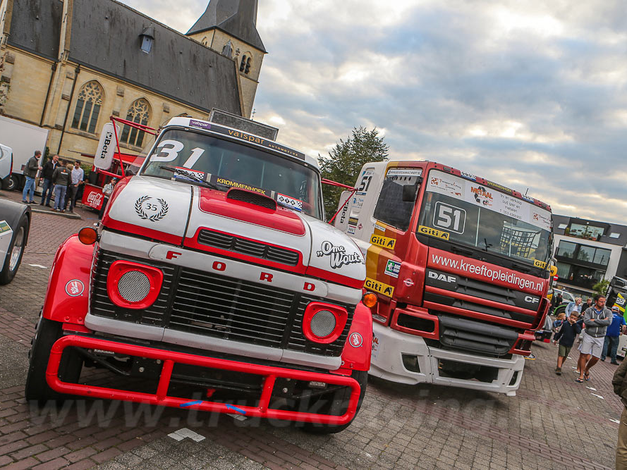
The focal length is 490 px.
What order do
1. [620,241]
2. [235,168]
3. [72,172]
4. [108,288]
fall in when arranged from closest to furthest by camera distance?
[108,288]
[235,168]
[72,172]
[620,241]

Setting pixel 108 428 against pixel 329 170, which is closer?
pixel 108 428

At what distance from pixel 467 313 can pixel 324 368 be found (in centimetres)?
321

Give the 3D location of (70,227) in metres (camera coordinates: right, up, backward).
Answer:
(-6.85, 0.20, -13.80)

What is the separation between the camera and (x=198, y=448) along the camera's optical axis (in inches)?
142

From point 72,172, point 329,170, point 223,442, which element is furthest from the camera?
point 329,170

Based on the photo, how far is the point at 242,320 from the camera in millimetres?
3405

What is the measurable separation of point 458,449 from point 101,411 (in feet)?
11.2

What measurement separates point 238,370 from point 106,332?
0.89 meters

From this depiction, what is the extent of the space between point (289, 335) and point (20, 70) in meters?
44.6

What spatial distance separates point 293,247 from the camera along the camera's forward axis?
3480 mm

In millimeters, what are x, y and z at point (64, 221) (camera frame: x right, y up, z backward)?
(-7584, 409, -14886)

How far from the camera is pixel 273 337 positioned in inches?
138

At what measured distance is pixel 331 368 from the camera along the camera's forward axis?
373cm

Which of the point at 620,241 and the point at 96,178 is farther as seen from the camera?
the point at 620,241

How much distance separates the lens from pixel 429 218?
641 cm

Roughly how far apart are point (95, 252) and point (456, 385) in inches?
193

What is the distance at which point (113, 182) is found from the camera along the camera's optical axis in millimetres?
7570

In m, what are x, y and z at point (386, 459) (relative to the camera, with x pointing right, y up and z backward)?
(0.63, -1.94, -4.27)

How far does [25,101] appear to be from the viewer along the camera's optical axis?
39.5 m

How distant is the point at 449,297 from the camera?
619 centimetres

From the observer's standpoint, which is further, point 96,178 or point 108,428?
point 96,178

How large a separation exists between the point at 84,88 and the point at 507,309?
43342 mm
